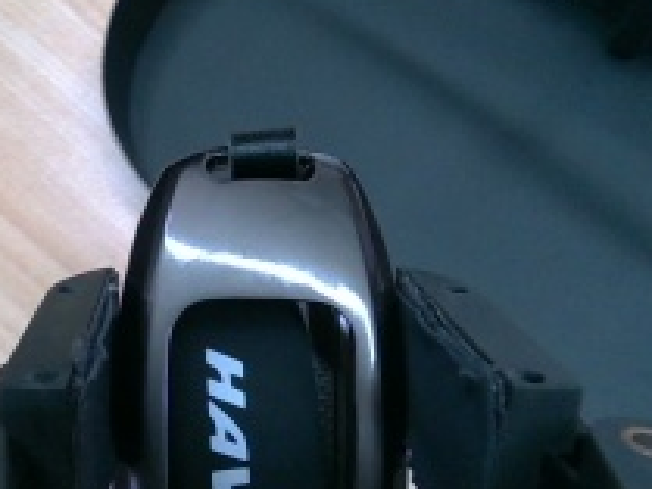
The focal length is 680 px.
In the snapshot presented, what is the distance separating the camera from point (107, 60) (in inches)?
9.18

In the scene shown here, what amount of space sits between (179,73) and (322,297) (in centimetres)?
19.3

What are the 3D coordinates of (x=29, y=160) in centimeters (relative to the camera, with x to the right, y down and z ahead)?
(-11.4, -3.3, 24.7)

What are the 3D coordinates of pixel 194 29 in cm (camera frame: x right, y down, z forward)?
(-5.2, -8.4, 26.3)

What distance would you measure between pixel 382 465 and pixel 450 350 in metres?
0.02

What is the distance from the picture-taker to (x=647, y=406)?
21.6 centimetres

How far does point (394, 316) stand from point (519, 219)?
152 mm

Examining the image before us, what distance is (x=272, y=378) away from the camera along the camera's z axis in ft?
0.28

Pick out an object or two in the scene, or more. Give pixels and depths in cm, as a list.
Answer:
- car key [257, 378]: 8.4 cm
- black tray [538, 144]: 24.4 cm

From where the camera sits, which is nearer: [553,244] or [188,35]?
[553,244]

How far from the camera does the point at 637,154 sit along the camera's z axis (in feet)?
0.79

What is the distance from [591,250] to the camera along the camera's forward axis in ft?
0.76

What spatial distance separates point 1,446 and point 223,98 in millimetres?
207

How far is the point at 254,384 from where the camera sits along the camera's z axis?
0.08 meters

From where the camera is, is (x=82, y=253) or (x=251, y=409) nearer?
(x=251, y=409)

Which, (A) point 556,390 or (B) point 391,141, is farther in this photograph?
(B) point 391,141

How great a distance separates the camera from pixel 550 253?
232 mm

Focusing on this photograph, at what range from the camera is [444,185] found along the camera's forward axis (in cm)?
24.0
